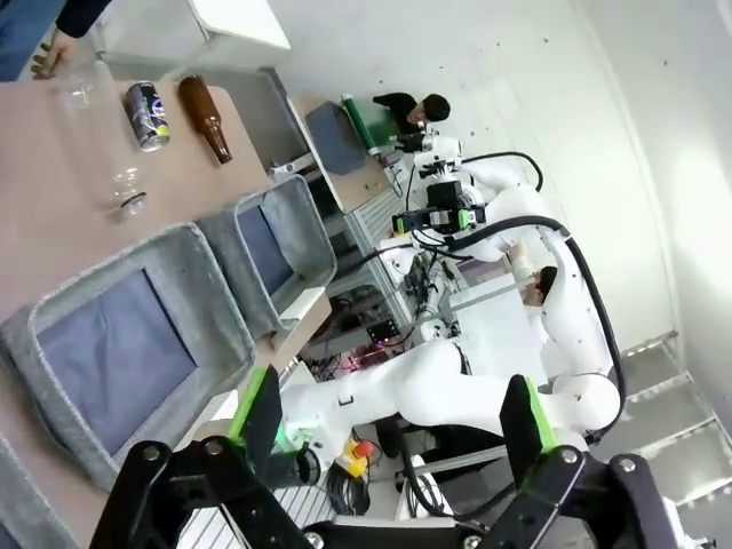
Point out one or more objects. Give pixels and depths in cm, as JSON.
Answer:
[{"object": "black can", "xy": [146, 114], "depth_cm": 55.5}, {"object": "PLASTIC basket", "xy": [70, 308], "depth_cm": 39.0}, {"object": "CAN basket", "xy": [311, 245], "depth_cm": 87.4}]

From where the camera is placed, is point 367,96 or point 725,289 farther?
point 367,96

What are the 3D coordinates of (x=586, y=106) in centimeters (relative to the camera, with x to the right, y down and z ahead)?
(181.2, -143.1, 288.5)

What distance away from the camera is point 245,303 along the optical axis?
64.1 centimetres

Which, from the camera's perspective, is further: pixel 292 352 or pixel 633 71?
pixel 633 71

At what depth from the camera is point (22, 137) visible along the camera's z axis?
0.378 m

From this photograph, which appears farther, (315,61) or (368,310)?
(315,61)

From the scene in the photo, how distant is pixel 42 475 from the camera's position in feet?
0.967

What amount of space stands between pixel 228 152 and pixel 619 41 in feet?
10.594

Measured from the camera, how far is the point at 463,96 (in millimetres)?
3164

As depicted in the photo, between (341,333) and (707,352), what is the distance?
2.502 meters

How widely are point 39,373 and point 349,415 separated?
660 mm

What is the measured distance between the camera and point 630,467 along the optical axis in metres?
0.085

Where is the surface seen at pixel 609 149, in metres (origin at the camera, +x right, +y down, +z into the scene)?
(2.007, -1.085, 2.912)

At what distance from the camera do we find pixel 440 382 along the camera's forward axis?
0.729 metres

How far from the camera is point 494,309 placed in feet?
6.424

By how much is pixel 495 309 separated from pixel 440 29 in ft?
8.054

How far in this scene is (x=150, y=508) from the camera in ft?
0.266
